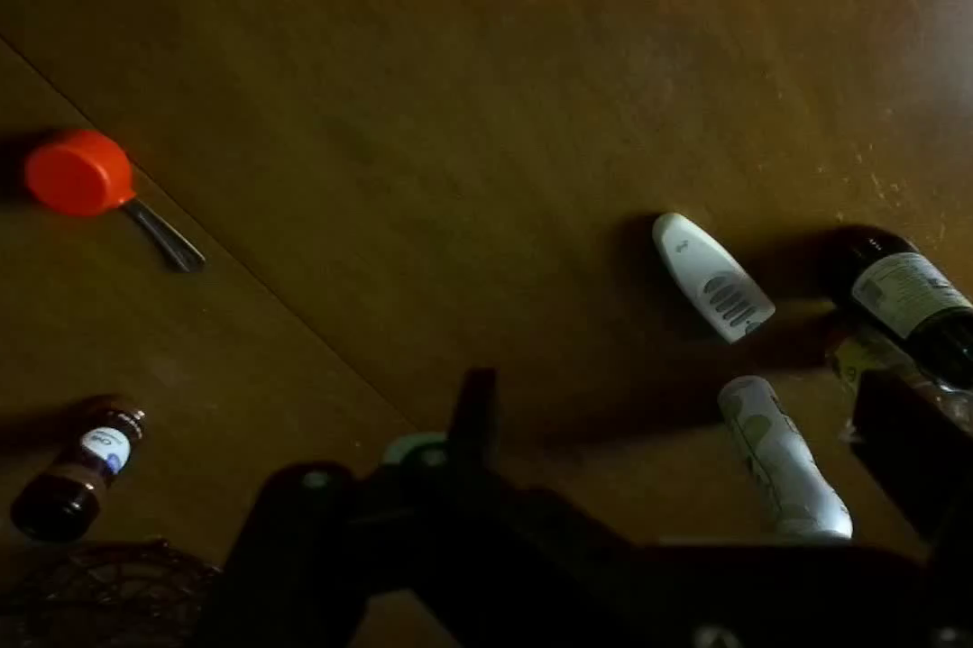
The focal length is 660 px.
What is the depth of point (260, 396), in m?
0.569
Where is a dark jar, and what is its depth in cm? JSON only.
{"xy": [78, 469], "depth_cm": 48.1}
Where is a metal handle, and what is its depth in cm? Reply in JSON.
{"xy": [167, 236], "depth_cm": 49.4}
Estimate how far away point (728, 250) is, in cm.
54.7
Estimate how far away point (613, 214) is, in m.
0.520
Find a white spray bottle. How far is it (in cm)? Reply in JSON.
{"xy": [782, 459], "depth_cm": 52.5}
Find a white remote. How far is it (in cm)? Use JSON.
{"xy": [711, 277], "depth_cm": 53.5}
